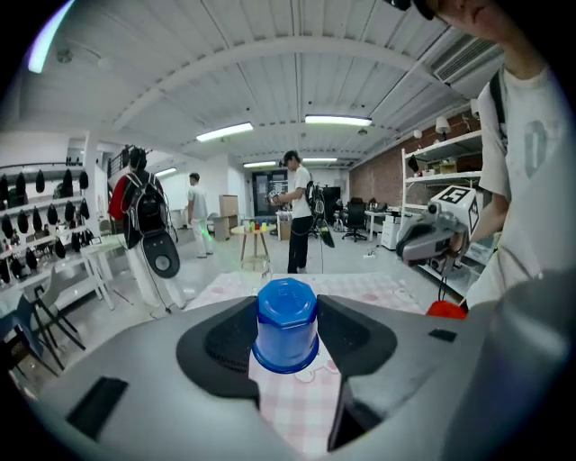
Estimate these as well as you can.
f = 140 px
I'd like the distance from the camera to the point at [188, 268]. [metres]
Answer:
2.151 metres
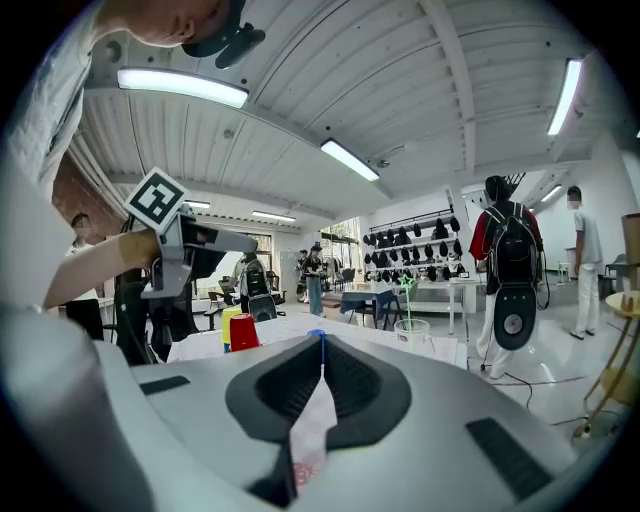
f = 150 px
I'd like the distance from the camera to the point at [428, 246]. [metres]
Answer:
2.409 metres
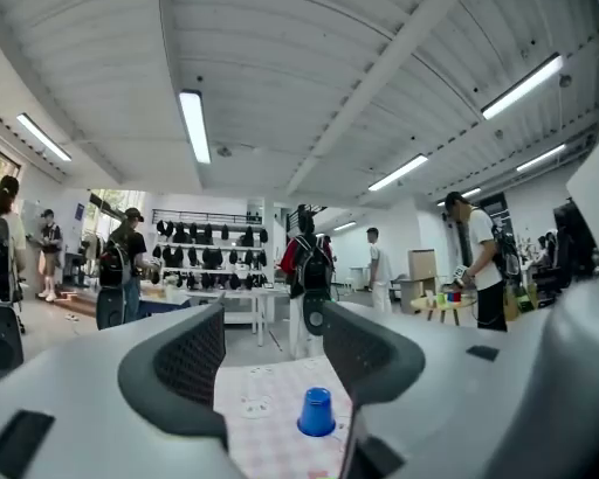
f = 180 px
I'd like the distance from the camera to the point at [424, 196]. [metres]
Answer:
4.515 metres
